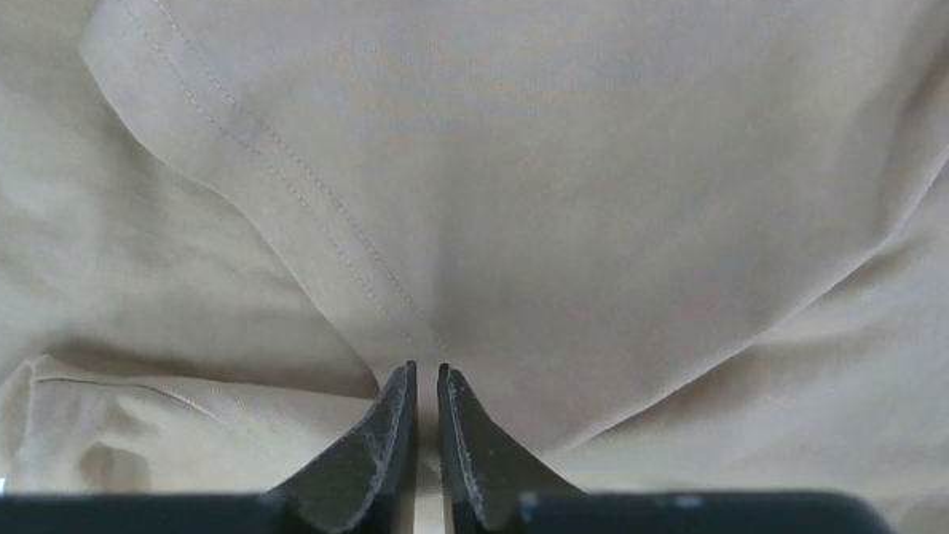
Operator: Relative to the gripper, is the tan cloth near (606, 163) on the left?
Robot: no
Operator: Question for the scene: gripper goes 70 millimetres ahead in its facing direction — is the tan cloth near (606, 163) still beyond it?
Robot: no
